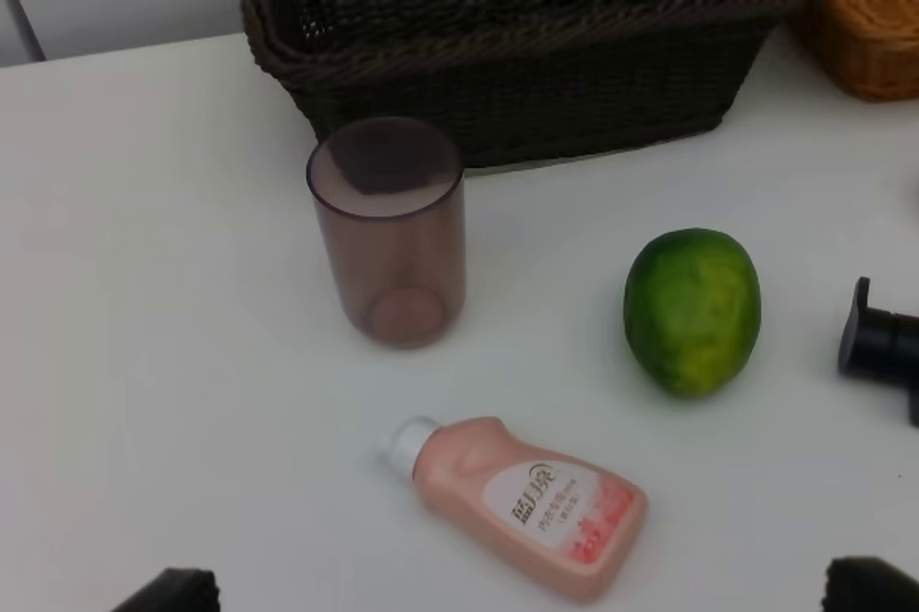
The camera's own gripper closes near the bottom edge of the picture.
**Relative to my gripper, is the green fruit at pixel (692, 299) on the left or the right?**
right

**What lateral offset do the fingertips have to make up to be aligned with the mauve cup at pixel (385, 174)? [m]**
0.052 metres left

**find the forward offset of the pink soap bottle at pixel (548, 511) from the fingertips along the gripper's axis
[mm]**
221 millimetres

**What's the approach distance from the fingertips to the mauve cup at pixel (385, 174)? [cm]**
33.2 centimetres

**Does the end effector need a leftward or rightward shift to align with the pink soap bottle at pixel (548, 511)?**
right

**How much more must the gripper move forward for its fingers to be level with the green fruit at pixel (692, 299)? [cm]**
28.8 centimetres

